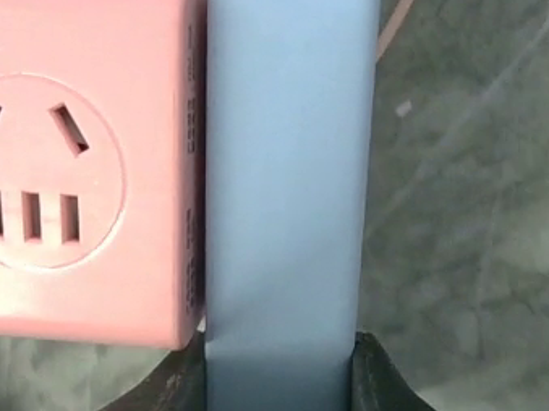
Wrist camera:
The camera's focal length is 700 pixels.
farther from camera: the spot at pixel (530, 350) than the flat light-blue plug @ (284, 164)?
Yes
how far is it the spot at pixel (489, 290) to the flat light-blue plug @ (284, 164)
In mm, please. No need to be exact.
72
Camera distance of the spot at pixel (489, 290)? In mm, please. No need to be exact.
166
What distance is the pink cube socket @ (26, 173) from the camera at? In mm, please. No need to be exact.
118
whether the spot at pixel (528, 303) is farther from the viewer than the spot at pixel (324, 308)
Yes
